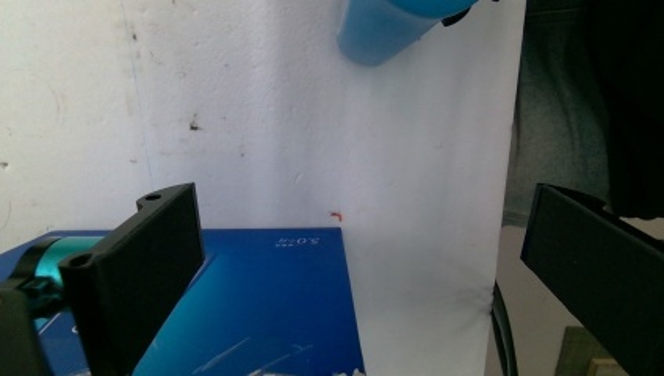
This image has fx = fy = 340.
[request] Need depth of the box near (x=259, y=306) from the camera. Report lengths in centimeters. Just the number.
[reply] 17.9
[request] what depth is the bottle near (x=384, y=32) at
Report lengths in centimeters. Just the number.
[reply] 14.3
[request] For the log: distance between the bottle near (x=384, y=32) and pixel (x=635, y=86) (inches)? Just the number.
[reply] 11.2
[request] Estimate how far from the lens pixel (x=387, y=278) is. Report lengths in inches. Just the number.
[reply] 12.1
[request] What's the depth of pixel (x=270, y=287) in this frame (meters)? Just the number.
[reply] 0.198
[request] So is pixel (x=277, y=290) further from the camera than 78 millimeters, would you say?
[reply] yes
